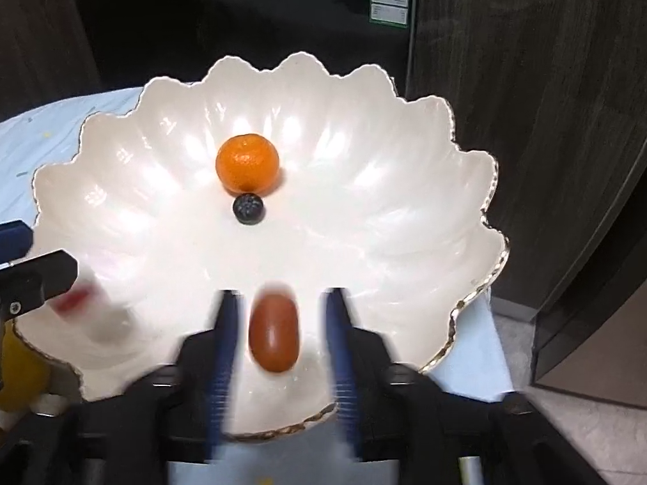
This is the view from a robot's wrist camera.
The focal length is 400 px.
What does the small orange seen at [248, 159] measure across? (in mm) Answer: 45 mm
Give me the range from the camera to the white scalloped bowl seen at [376, 208]. (in mm) Answer: 259 mm
How distant is the small orange seen at [248, 159] from the white scalloped bowl seen at [376, 208]? (in mm) Answer: 93 mm
